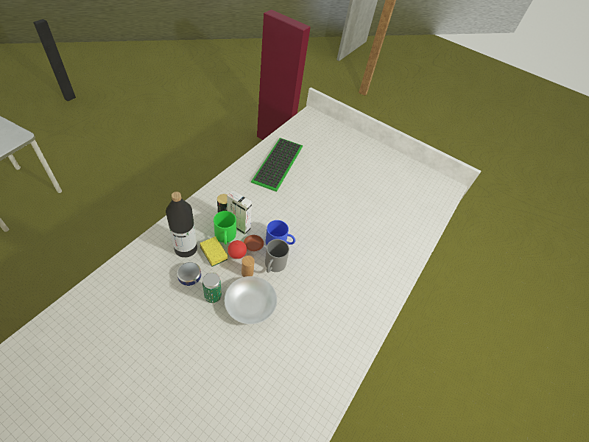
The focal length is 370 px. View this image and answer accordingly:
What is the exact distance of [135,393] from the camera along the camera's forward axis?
1.123 metres

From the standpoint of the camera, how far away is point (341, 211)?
1.688 meters

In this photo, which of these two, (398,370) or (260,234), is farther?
(398,370)

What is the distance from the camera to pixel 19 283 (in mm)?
2025

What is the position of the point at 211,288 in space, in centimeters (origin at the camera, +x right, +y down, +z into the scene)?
(-27.9, 22.7, 124.8)

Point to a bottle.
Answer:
(181, 226)

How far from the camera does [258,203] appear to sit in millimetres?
1654

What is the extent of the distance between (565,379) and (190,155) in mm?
2786

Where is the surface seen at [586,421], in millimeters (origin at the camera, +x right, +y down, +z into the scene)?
(1533, 1049, 1944)

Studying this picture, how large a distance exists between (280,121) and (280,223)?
4.873 ft

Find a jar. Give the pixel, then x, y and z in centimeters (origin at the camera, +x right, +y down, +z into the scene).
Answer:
(212,287), at (-27.6, 22.4, 124.6)

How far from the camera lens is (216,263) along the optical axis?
1.422 m

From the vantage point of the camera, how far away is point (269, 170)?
1769 mm

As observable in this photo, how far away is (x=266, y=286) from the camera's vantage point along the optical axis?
1.370 m

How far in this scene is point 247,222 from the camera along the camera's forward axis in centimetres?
149.3

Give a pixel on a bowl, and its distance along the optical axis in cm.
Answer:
[250, 300], 135.5 cm

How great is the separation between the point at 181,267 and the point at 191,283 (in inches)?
2.95

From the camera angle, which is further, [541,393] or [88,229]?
[88,229]

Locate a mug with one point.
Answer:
(276, 250)

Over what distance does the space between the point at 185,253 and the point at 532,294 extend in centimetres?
222.8

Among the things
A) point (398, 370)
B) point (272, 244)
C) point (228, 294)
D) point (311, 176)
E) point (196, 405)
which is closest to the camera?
point (196, 405)
